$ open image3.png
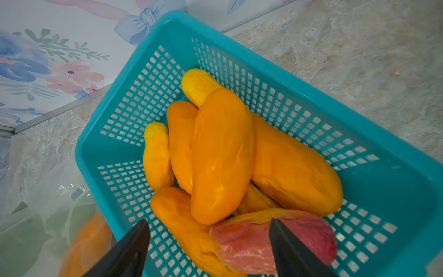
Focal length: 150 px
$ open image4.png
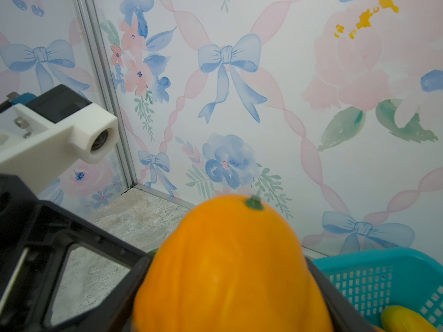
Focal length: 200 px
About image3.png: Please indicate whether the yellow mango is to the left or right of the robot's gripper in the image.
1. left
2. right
1. left

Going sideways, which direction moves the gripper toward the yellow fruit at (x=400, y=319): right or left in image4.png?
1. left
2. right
2. right

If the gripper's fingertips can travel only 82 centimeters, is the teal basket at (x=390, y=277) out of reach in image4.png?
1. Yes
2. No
2. No

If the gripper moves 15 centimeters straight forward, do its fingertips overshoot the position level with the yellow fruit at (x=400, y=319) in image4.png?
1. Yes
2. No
1. Yes

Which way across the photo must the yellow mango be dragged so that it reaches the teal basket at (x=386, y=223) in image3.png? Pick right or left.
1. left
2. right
2. right

